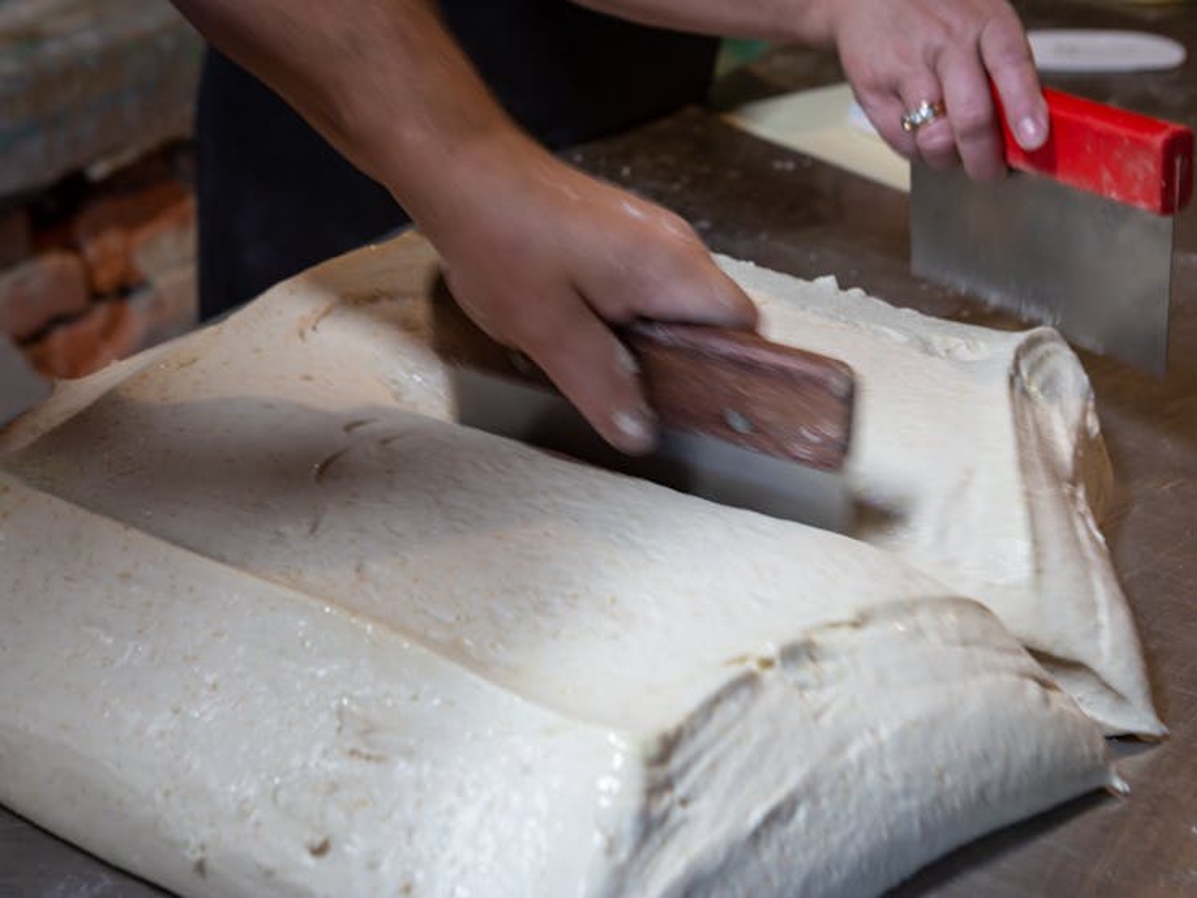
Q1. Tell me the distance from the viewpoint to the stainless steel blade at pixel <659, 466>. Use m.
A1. 0.995 meters.

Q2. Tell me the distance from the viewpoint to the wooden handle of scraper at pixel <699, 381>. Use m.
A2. 0.933 meters.

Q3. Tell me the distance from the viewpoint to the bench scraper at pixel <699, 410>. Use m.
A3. 0.948 meters.

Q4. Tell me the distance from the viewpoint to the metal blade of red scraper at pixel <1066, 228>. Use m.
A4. 1.131 meters.

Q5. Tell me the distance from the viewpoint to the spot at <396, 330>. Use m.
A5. 1.092 meters.

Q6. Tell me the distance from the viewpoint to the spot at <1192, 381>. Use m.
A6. 1.172 meters.

